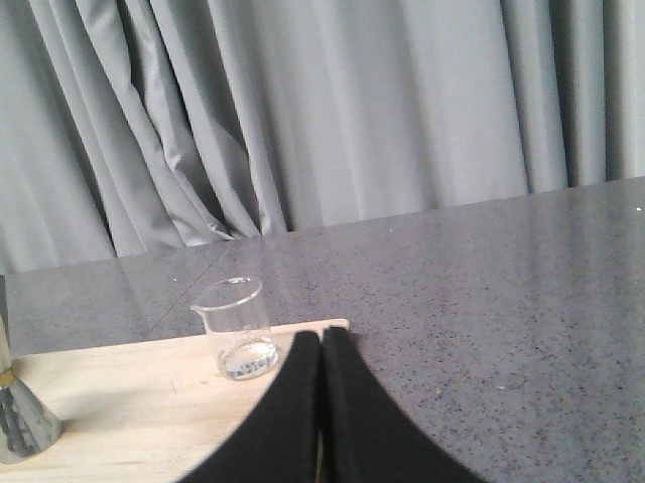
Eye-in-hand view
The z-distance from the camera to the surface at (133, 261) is 76 centimetres.
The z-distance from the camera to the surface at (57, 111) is 76 centimetres.
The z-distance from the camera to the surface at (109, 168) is 74 centimetres.
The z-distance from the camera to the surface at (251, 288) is 38 centimetres.
